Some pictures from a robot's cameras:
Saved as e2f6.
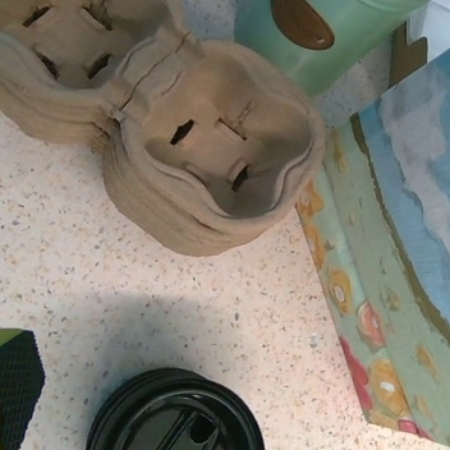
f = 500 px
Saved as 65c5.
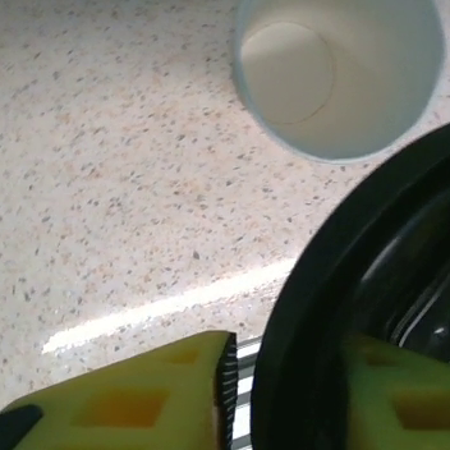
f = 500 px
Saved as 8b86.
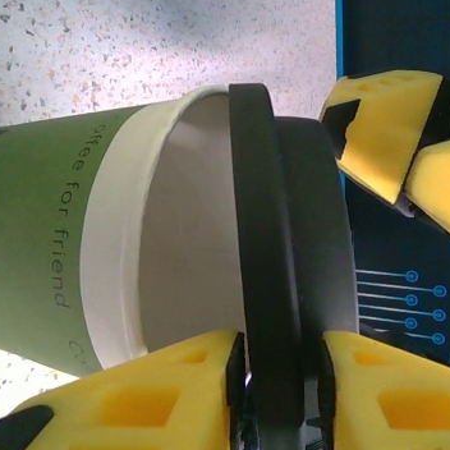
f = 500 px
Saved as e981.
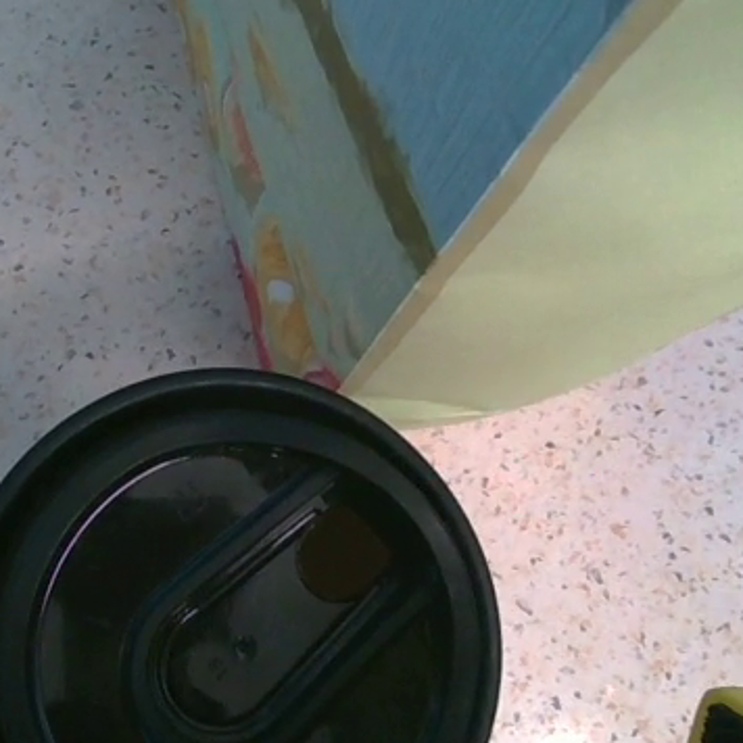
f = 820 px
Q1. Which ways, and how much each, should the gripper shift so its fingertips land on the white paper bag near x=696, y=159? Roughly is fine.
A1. 0.05m right, 0.06m up, 0.03m forward

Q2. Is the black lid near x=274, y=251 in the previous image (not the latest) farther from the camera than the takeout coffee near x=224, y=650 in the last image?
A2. no

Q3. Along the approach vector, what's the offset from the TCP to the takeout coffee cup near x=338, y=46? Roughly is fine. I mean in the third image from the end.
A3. around 0.23m

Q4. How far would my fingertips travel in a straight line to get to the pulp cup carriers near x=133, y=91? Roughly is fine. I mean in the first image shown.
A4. around 0.21m

